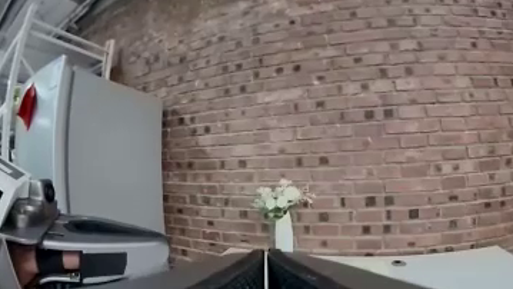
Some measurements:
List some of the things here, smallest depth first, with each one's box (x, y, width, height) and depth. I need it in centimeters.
white refrigerator: [14, 56, 150, 177]; 67.2 cm
white flower vase: [274, 212, 20, 41]; 82.3 cm

